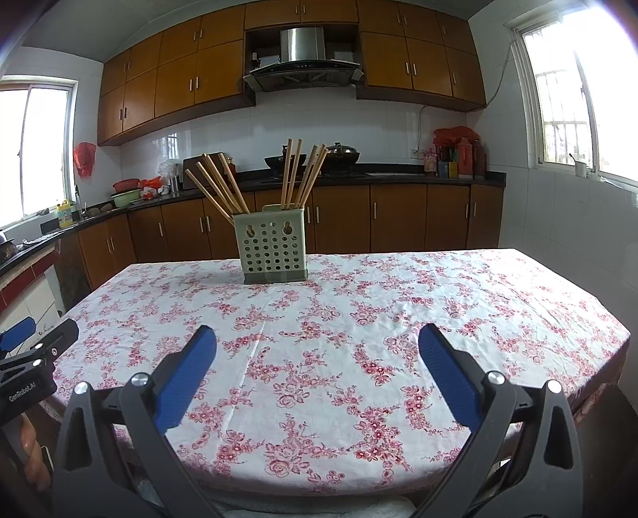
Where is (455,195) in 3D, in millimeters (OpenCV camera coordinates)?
(1020, -475, 1566)

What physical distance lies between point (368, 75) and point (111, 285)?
198.3 cm

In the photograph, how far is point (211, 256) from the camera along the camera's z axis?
1.703m

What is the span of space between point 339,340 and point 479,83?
96.18 inches

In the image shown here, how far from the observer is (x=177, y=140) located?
1.909 m

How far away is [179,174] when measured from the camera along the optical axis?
77.67 inches

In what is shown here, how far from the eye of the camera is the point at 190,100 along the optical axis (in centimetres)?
145.5

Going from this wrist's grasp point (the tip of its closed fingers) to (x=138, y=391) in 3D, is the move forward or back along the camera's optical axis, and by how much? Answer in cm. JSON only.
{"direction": "back", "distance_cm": 7.2}

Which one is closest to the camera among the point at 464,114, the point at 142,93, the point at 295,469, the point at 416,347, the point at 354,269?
the point at 295,469

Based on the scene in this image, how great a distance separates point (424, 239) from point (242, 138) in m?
1.764

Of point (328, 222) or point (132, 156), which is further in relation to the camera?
point (132, 156)

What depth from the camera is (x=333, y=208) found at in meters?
1.605

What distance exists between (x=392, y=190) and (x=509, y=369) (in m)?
1.503

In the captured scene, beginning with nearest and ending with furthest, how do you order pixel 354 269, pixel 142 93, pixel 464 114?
pixel 354 269 → pixel 142 93 → pixel 464 114

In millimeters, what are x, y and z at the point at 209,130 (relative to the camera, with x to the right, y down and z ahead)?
(-1017, -1211, 1898)

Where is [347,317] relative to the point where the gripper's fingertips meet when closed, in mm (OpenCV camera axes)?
(44, 52, 236)

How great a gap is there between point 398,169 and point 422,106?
706 millimetres

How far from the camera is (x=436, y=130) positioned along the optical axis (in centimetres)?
188.6

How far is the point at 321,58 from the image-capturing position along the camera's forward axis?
56.41 inches

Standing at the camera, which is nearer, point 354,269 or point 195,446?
point 195,446

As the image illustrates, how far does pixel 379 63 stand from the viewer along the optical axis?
139.8 centimetres

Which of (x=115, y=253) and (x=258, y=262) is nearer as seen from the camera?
(x=258, y=262)

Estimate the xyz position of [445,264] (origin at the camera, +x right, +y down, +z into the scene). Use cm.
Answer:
(30.9, 1.1, 53.7)

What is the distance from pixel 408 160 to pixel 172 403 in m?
2.358

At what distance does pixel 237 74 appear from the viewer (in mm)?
1402

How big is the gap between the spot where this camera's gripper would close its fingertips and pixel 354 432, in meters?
0.139

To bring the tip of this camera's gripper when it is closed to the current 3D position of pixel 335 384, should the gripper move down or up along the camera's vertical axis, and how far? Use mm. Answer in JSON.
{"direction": "down", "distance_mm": 100}
